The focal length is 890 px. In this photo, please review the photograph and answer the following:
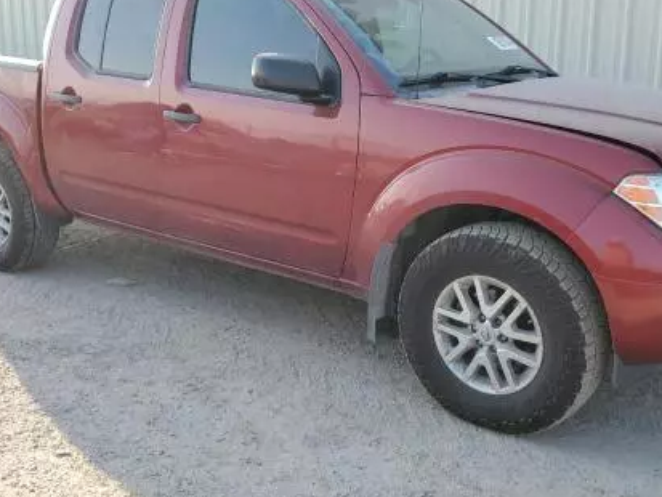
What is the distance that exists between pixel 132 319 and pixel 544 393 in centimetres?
227

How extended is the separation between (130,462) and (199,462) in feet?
0.81

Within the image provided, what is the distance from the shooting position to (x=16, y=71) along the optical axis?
5001 millimetres

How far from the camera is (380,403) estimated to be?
374 centimetres

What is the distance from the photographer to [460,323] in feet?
11.4

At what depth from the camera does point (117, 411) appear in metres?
3.66

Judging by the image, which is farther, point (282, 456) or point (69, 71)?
point (69, 71)

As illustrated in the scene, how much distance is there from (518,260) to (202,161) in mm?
1642

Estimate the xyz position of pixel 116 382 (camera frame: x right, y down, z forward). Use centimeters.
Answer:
(-93, 57, 391)

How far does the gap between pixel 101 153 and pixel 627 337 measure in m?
2.80

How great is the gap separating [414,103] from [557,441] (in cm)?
142

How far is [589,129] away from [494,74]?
3.20 feet

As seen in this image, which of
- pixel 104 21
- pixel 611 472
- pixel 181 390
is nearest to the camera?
pixel 611 472

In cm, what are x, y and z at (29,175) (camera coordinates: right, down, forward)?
(-168, -41, 502)

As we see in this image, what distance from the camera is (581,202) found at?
3089 mm

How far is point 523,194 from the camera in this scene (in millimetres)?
3184

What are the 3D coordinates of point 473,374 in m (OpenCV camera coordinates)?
(0.55, 0.49, 3.48)

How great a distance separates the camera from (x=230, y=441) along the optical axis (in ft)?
11.2

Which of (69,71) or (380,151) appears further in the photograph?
(69,71)

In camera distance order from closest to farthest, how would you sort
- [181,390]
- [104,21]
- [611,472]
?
[611,472]
[181,390]
[104,21]

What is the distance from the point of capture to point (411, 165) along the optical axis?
3502 millimetres

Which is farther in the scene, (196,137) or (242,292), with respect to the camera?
(242,292)

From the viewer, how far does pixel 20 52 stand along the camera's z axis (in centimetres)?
1199
